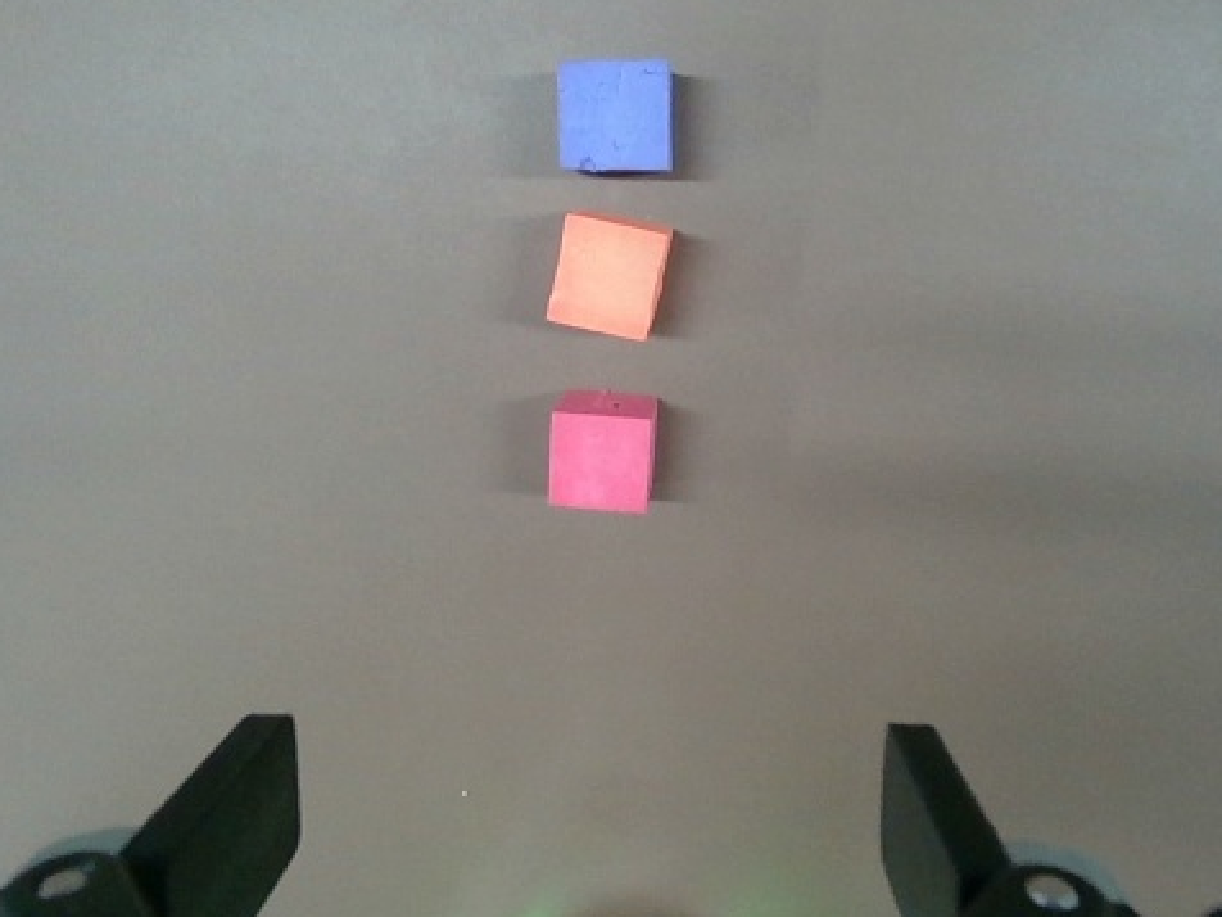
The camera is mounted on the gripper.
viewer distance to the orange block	57.3cm
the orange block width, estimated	5.9cm
